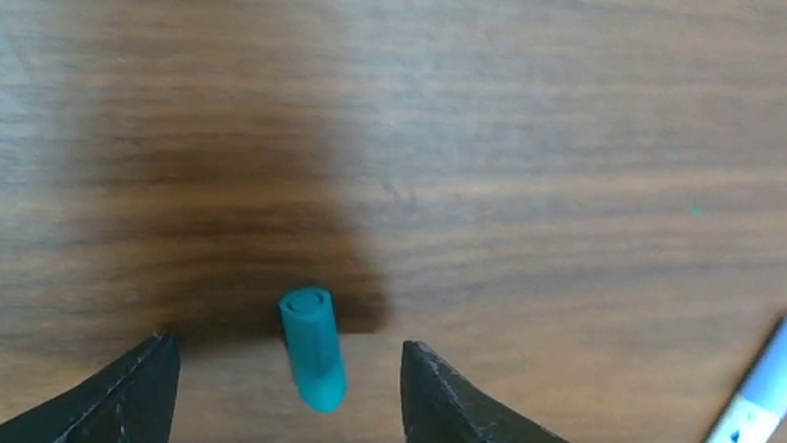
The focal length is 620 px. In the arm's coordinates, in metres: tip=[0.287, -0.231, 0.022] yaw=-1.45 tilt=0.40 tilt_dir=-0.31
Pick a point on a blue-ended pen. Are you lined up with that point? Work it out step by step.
Blue-ended pen: pixel (786, 365)
Going straight down, the gripper lands at: (285, 348)
Offset right in the picture: about 0.155 m
Offset up in the picture: about -0.027 m
Picture right, in the arm's axes = (cos(yaw), sin(yaw)) = (cos(-1.45), sin(-1.45)) = (0.121, -0.993)
Picture up, in the arm's axes = (-sin(yaw), cos(yaw)) = (0.993, 0.121)
Move = offset right * picture right + offset up * picture up = 0.155 * (0.121, -0.993) + (-0.027) * (0.993, 0.121) = (-0.008, -0.157) m
New position = tip + move = (0.287, -0.231) + (-0.008, -0.157) = (0.279, -0.388) m
Distance to move = sqrt((-0.008)^2 + (-0.157)^2) = 0.157 m
Lined up (within 0.02 m)? 0.157 >= 0.02, so no
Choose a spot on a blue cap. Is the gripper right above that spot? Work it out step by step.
Blue cap: pixel (308, 314)
Going straight down, the gripper lands at: (285, 348)
Offset right in the picture: about 0.005 m
Offset up in the picture: about 0.010 m
Picture right, in the arm's axes = (cos(yaw), sin(yaw)) = (cos(-1.45), sin(-1.45)) = (0.121, -0.993)
Picture up, in the arm's axes = (-sin(yaw), cos(yaw)) = (0.993, 0.121)
Move = offset right * picture right + offset up * picture up = 0.005 * (0.121, -0.993) + 0.010 * (0.993, 0.121) = (0.011, -0.004) m
New position = tip + move = (0.287, -0.231) + (0.011, -0.004) = (0.298, -0.235) m
Distance to move = sqrt(0.011^2 + (-0.004)^2) = 0.012 m
Lined up (within 0.02 m)? 0.012 < 0.02, so yes
